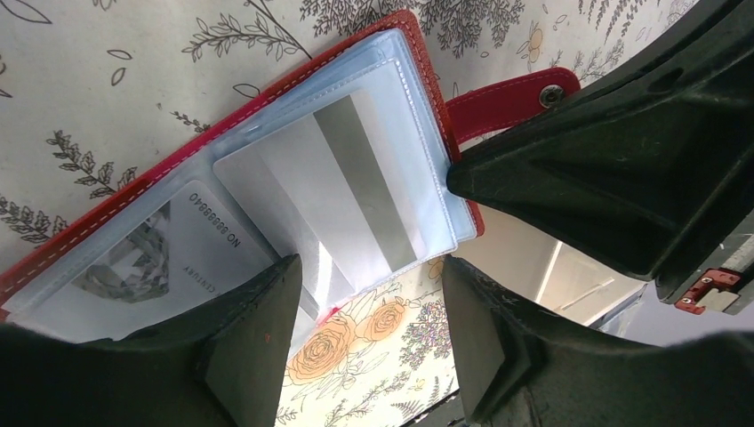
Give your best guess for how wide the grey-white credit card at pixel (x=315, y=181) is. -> 2.2 in
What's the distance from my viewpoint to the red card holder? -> 6.0 in
